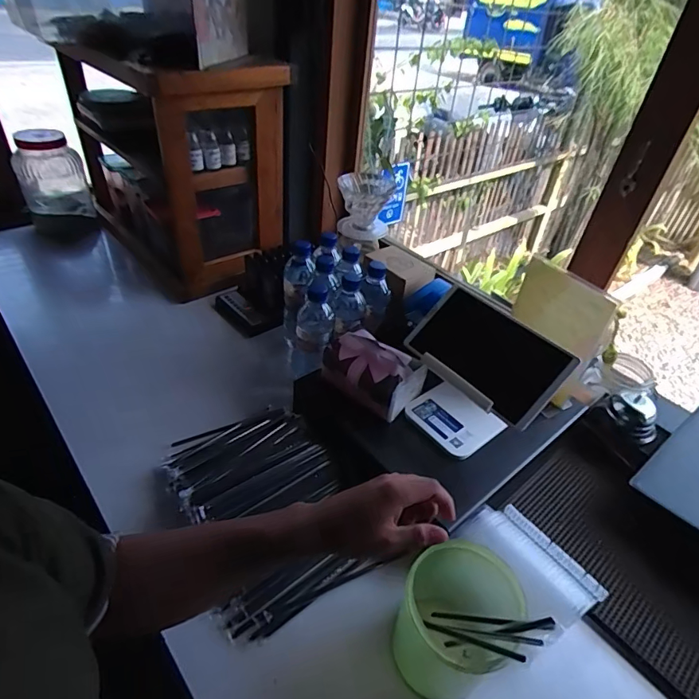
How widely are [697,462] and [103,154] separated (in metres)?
1.347

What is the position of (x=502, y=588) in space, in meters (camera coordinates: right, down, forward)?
(0.186, 0.290, 0.555)

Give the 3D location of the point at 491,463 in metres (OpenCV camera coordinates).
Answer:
(0.201, 0.162, 0.648)

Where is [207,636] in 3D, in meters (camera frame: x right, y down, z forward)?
(-0.164, 0.332, 0.529)

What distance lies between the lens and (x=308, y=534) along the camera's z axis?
1.435 ft

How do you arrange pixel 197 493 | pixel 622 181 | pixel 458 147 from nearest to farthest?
pixel 197 493 < pixel 622 181 < pixel 458 147

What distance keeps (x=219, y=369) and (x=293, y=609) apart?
49.7 centimetres

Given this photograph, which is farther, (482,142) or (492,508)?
(482,142)

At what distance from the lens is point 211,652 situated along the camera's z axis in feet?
1.698

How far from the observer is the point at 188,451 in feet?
2.314

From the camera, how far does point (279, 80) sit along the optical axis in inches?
34.99

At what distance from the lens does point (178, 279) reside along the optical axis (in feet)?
3.404

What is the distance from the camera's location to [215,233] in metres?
1.030

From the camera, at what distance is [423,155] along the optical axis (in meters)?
2.219

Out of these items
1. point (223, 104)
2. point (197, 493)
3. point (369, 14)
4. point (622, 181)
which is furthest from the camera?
point (369, 14)

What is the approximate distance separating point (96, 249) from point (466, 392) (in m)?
1.050

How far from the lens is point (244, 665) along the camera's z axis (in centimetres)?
51.3

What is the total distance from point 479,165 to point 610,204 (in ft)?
6.430

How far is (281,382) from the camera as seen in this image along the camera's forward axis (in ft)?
2.850

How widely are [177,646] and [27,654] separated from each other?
12.60 inches

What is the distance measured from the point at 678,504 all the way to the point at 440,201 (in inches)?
84.56

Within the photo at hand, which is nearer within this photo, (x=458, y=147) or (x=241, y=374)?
(x=241, y=374)

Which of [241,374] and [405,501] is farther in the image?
[241,374]
